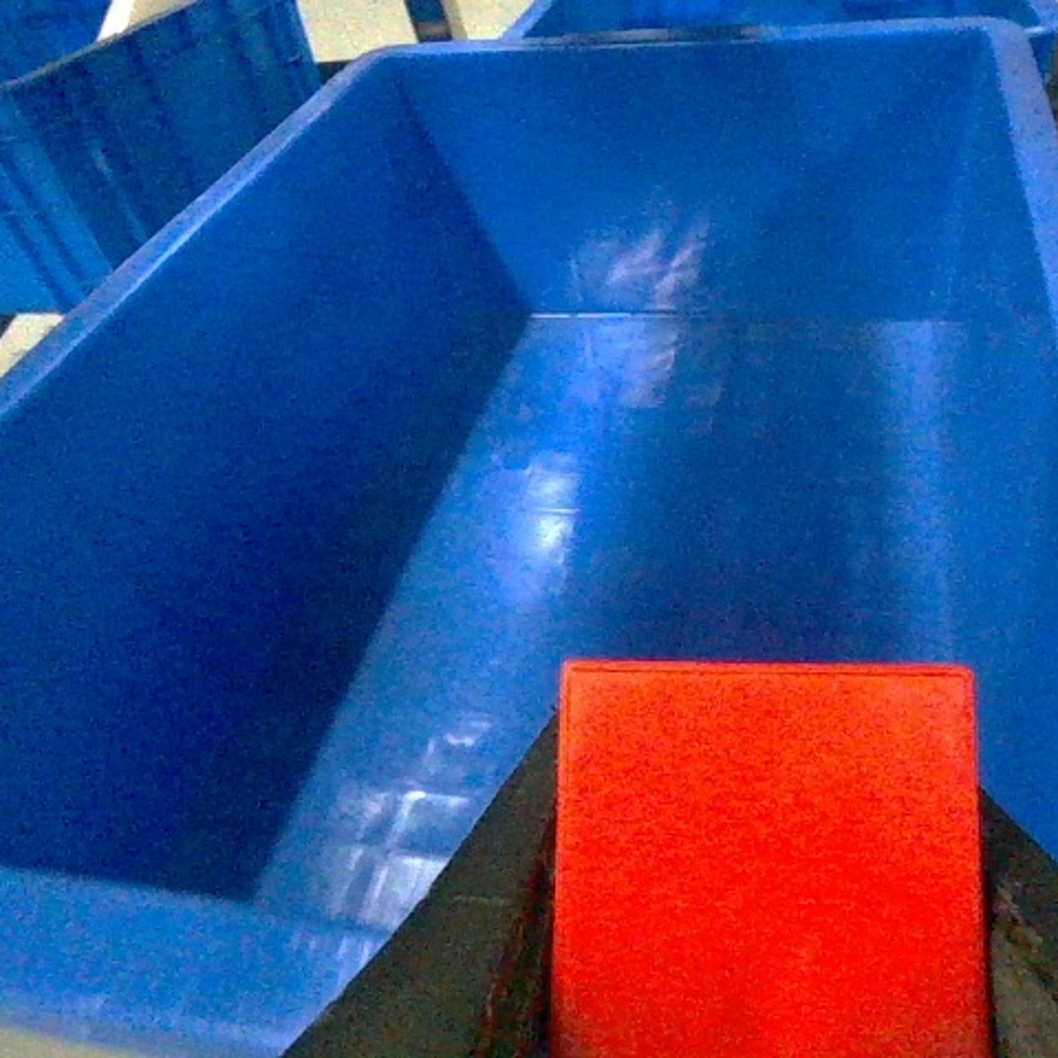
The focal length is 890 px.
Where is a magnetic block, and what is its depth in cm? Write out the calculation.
Position in the image: (765, 860)
Endpoints: (554, 859), (981, 859)
Apparent size = 981 - 554 = 427 px
Physical size: about 3.4 cm
Depth = focal length * physical size / apparent size = 890 * 3.4 / 427 = 7.1 cm
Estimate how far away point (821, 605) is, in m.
0.42
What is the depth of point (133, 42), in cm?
65.4
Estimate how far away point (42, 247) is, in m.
0.64
